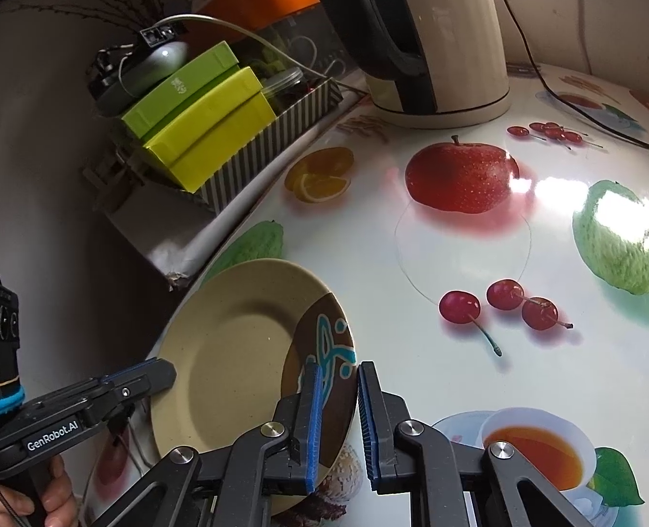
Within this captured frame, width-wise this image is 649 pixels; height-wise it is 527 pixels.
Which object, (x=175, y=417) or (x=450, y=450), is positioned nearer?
(x=450, y=450)

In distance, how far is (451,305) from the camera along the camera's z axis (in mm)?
136

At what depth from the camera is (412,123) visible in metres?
0.234

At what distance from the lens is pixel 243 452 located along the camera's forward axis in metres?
0.064

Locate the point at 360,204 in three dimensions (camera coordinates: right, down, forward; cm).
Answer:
(2.5, -4.2, 20.4)

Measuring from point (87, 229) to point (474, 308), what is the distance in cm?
95.4

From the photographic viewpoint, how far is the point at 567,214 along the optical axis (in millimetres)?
132

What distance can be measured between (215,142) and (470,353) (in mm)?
317

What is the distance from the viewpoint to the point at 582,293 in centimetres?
10.6

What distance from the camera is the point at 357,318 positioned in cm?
15.4

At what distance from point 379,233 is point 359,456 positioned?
128 mm

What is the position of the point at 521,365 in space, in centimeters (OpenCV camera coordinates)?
(8.8, 4.3, 10.4)

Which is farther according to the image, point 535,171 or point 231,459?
point 535,171

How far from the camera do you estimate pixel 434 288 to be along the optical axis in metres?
0.145

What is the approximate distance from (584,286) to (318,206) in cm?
18.6

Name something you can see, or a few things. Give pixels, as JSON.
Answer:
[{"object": "cream electric kettle", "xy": [432, 40]}]

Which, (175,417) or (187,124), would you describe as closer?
(175,417)

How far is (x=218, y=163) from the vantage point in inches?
12.30
